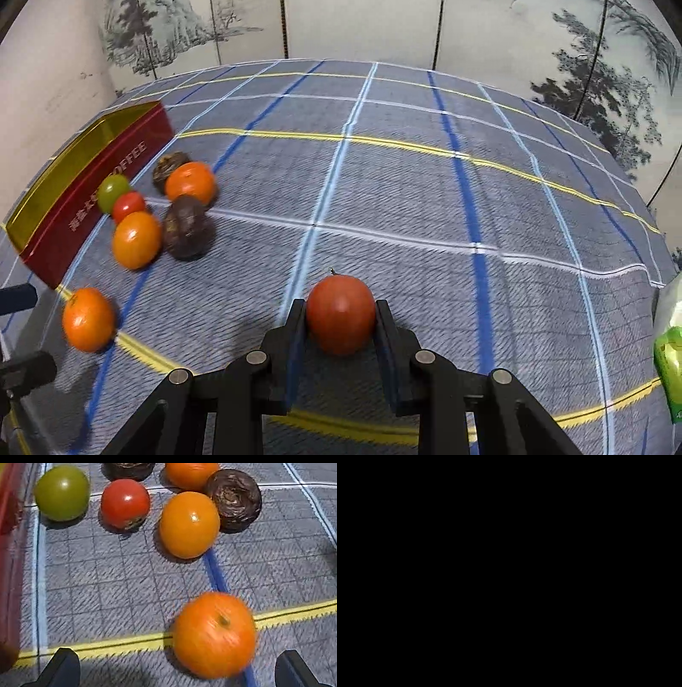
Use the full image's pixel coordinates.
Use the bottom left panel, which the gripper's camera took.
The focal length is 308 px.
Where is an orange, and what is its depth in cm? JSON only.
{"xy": [213, 634], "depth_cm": 13.1}
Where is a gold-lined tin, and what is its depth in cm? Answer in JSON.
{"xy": [2, 512], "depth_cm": 13.7}
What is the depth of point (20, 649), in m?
0.144
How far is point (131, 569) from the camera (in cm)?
17.8
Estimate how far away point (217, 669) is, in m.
0.131
